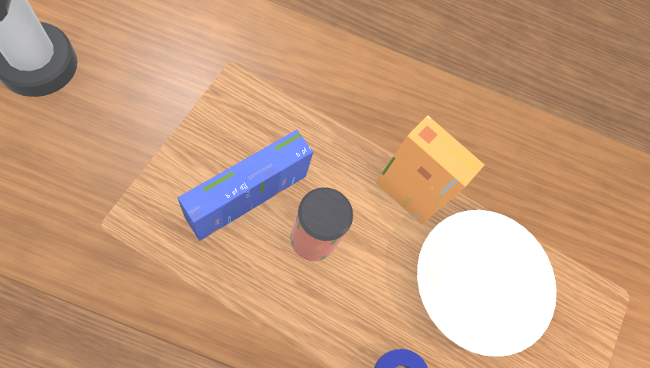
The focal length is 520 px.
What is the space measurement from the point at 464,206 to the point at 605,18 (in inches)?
60.69

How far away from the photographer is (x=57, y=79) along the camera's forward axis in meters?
0.724

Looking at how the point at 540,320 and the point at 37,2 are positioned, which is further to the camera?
the point at 37,2

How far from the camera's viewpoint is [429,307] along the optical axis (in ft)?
2.272

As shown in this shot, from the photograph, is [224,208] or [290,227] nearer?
[224,208]

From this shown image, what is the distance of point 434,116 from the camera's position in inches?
32.39

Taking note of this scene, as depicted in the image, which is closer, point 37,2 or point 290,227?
point 290,227

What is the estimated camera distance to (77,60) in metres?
0.760

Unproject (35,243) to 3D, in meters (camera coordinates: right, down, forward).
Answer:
(-0.373, 0.076, 0.670)

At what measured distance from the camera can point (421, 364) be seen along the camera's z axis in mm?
669

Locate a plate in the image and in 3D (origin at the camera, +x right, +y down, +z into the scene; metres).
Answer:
(487,283), at (0.229, 0.140, 0.735)

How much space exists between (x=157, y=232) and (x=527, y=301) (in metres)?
0.519

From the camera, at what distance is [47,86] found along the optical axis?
2.366 feet

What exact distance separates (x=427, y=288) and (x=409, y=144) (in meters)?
0.208

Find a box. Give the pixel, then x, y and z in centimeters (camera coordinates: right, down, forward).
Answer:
[246, 185], at (-9.7, 0.1, 64.2)

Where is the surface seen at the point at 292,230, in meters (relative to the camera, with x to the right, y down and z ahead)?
(-0.043, 0.061, 0.682)

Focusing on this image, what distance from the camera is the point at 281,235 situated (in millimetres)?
720

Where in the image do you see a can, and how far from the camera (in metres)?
(320,223), 0.607 metres

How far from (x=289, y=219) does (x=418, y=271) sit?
0.192 meters

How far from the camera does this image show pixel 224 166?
2.437 feet
